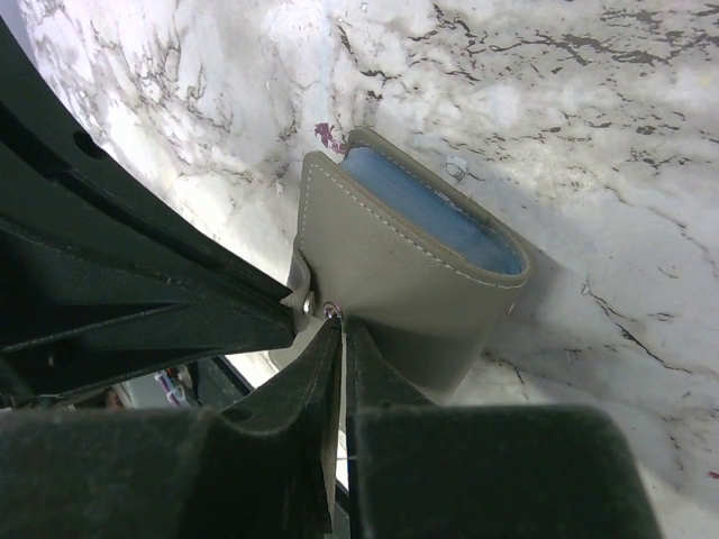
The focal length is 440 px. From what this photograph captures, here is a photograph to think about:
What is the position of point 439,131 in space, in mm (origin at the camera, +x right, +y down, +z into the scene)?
(23, -42, 130)

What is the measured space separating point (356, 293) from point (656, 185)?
83mm

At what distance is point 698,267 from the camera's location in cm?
9.3

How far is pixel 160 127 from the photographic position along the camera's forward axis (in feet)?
0.946

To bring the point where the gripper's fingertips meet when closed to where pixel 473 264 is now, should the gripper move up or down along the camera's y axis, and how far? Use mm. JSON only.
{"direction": "up", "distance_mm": 22}

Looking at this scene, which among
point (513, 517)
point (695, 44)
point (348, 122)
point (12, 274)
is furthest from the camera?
point (348, 122)

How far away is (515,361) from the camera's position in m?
0.138

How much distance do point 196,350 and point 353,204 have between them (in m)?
0.071

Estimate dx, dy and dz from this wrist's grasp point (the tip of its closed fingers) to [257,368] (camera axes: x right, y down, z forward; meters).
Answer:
(-0.068, 0.048, 0.160)

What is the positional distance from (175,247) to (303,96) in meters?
0.080

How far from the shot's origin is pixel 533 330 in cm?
13.0

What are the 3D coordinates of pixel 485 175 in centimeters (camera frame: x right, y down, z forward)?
(3.5, -2.7, 12.4)

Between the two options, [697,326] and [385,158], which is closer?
[697,326]

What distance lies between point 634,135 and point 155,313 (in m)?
0.132

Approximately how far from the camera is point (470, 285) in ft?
0.369

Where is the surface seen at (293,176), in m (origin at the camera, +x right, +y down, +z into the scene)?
(-0.031, -0.042, 0.194)

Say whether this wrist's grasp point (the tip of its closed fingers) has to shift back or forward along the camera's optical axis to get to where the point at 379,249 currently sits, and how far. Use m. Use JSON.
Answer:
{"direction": "back", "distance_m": 0.024}

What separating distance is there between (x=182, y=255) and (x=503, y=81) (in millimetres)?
101

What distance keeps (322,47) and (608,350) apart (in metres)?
0.132

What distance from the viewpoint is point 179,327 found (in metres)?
0.137

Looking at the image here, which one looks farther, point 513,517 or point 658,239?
point 658,239

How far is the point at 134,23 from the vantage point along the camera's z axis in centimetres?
26.3

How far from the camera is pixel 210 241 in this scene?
0.136 metres

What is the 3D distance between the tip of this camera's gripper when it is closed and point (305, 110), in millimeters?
88

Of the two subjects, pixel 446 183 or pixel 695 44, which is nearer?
pixel 695 44

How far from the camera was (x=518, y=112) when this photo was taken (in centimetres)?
11.0

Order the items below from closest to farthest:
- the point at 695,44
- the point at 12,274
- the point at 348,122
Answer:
the point at 695,44 < the point at 12,274 < the point at 348,122
